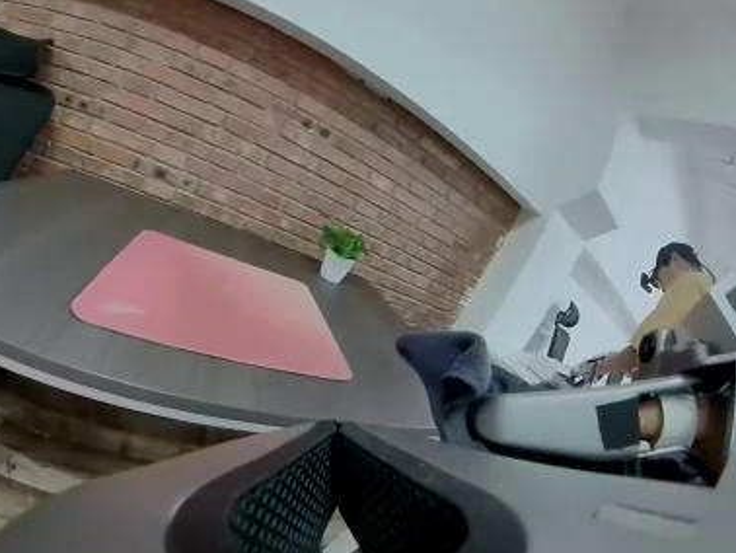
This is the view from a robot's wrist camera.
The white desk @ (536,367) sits 113.5 centimetres from the camera.
